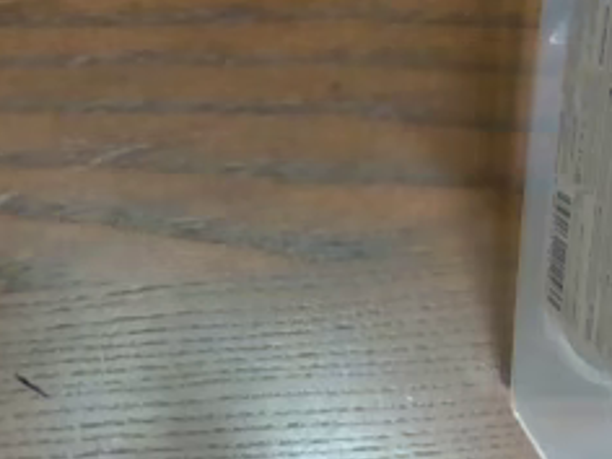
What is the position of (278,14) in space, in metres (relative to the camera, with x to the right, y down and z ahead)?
(-0.007, -0.050, 0.198)

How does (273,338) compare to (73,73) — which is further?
(273,338)

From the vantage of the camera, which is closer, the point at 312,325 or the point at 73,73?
the point at 73,73

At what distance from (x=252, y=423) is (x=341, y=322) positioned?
0.119ft

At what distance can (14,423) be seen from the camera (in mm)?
212

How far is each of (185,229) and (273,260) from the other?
0.024 meters

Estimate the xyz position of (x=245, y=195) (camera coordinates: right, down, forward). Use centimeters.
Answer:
(-1.6, -0.8, 20.7)

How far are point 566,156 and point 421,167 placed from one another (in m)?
0.034

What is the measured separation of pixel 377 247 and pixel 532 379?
0.057 m

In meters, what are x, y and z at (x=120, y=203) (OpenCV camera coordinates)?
(-0.046, -0.006, 0.202)

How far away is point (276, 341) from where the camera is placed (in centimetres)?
21.8

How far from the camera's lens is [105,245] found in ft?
0.671

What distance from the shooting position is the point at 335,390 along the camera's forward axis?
224mm

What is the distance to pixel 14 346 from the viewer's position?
20.7cm

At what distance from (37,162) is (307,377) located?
0.088 m

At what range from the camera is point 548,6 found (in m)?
0.207

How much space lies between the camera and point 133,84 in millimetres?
196

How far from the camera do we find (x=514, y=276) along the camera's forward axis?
22.4cm

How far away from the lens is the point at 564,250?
0.637 ft
